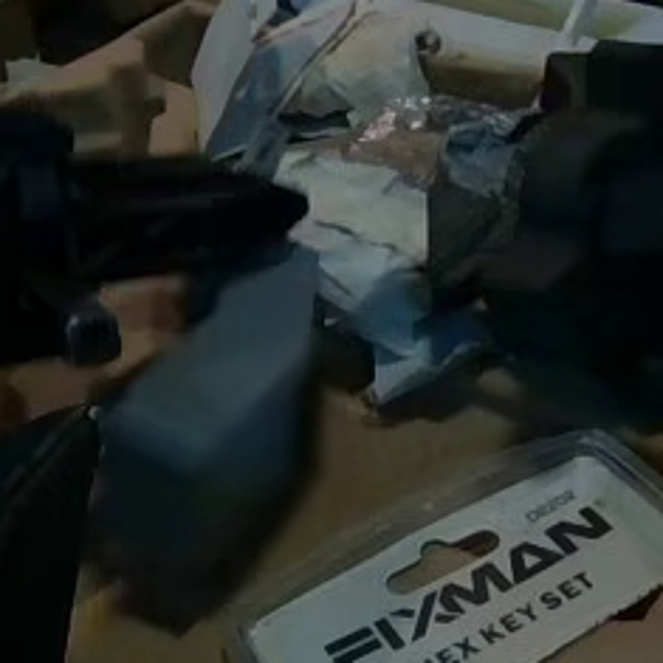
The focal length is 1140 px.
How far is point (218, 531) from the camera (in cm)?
29.1
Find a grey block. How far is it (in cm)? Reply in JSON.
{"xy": [210, 413], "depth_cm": 29.6}
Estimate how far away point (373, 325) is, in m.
0.34
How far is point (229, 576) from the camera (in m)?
0.28
